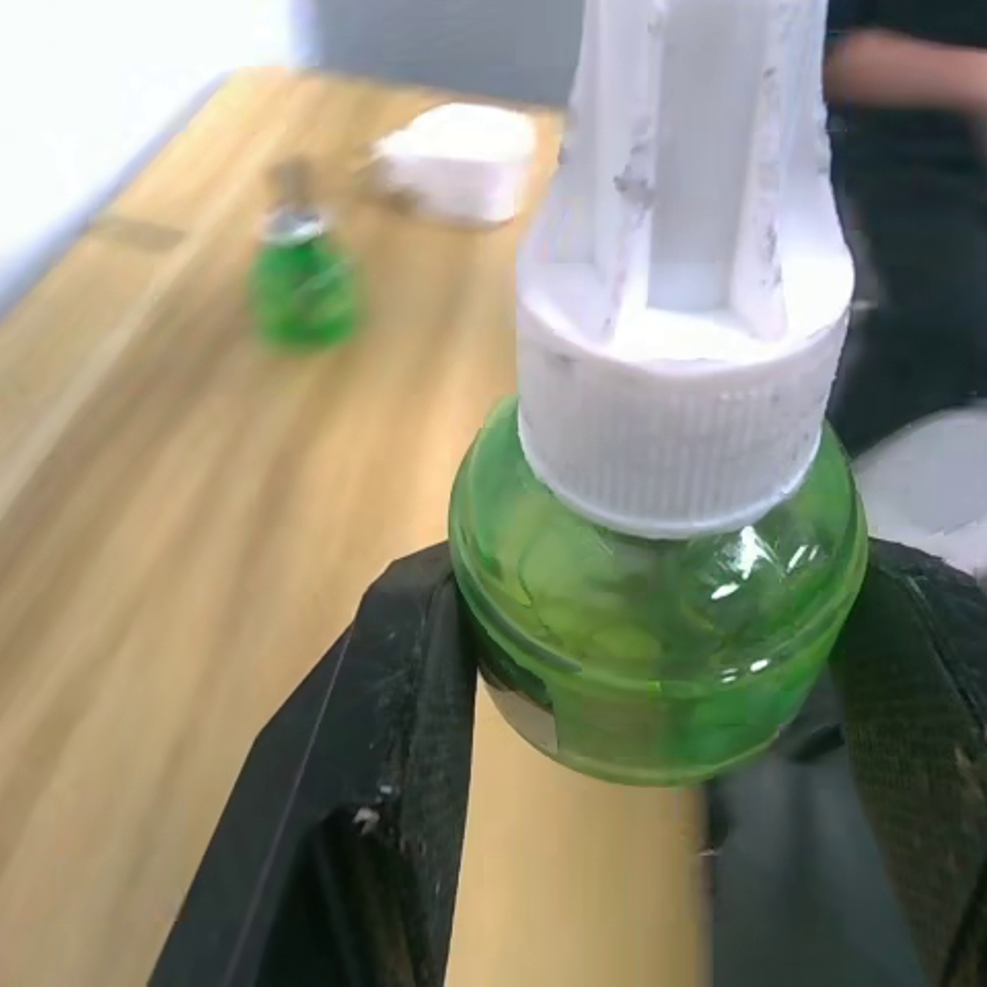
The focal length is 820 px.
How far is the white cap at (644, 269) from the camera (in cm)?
5.9
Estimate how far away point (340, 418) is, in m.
0.310
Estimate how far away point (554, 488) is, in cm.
6.7
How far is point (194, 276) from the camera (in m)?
0.360
